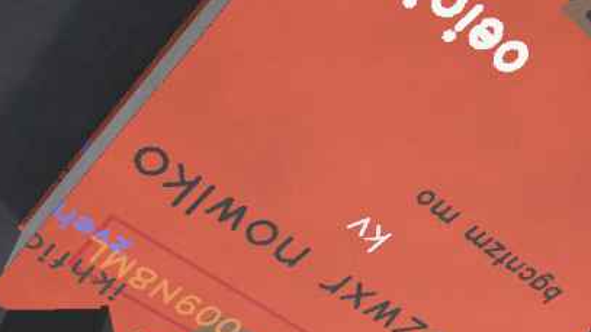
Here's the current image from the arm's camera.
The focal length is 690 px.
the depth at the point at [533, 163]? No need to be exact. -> 168 millimetres
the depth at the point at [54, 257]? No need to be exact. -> 183 millimetres
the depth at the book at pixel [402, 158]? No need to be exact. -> 167 millimetres
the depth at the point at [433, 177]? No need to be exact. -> 170 millimetres
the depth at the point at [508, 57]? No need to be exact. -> 152 millimetres
